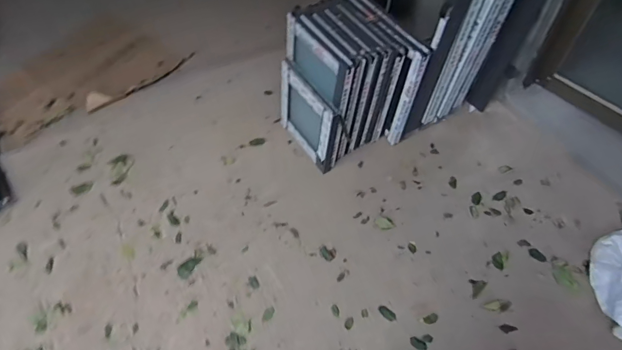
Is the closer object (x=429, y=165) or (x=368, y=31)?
(x=368, y=31)

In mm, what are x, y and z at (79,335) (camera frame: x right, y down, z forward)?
(-894, 625, 1510)

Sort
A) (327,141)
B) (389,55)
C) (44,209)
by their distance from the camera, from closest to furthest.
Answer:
(389,55) < (327,141) < (44,209)

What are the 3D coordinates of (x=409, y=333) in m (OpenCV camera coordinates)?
(0.361, 0.582, 1.390)

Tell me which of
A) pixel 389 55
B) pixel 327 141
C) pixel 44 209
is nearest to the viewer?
pixel 389 55

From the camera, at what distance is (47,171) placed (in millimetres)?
1866

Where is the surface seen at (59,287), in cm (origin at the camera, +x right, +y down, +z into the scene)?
(-102.9, 46.2, 160.8)

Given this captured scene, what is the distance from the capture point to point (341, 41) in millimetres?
1450

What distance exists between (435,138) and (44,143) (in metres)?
1.908

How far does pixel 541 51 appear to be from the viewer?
1715 millimetres

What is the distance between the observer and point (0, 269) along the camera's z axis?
65.79 inches

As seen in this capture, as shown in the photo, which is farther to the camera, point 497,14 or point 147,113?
point 147,113

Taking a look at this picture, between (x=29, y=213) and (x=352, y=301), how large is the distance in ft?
4.876

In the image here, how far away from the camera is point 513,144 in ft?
5.718

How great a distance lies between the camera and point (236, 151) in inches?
74.04

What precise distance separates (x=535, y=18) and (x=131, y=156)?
187.1cm

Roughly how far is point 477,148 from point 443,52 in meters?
0.523

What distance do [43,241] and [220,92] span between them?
103.3 cm

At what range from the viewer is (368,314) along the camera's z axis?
1.432m

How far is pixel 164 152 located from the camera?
6.137 ft

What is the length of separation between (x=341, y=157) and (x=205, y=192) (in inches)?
25.48

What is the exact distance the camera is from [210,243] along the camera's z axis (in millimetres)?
1650
